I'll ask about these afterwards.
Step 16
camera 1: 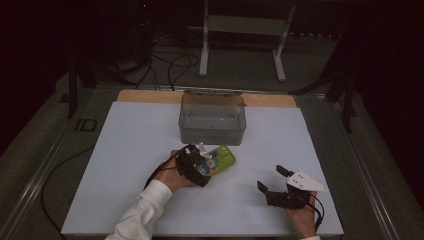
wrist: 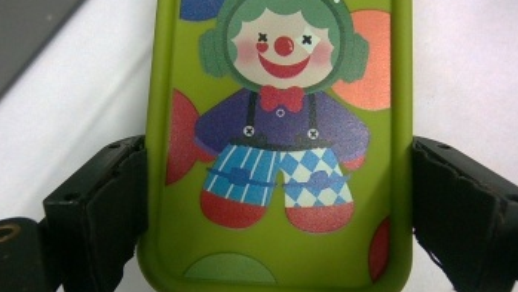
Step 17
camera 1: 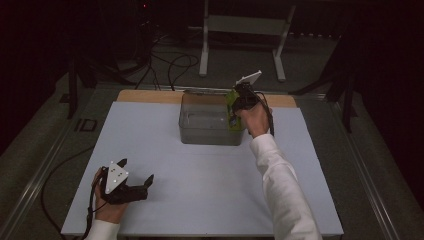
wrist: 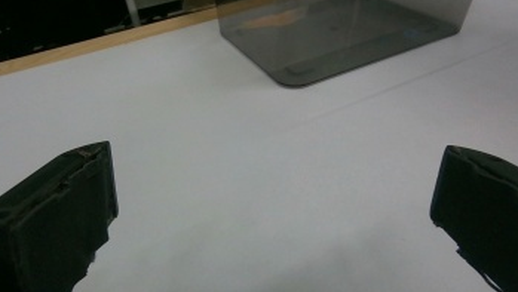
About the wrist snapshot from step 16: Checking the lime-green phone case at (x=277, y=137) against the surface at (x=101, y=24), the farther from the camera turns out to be the surface at (x=101, y=24).
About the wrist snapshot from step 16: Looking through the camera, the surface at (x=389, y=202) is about 3 inches away.
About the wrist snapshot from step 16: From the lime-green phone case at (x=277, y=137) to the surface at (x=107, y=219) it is 2 inches.
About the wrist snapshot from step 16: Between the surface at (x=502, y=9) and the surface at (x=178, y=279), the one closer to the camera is the surface at (x=178, y=279).
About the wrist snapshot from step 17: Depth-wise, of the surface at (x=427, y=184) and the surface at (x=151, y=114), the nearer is the surface at (x=427, y=184).
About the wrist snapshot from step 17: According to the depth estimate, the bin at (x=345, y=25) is 10 inches from the camera.
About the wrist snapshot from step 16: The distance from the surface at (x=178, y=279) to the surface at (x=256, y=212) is 1 inch.
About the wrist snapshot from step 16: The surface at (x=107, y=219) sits 3 inches from the camera.
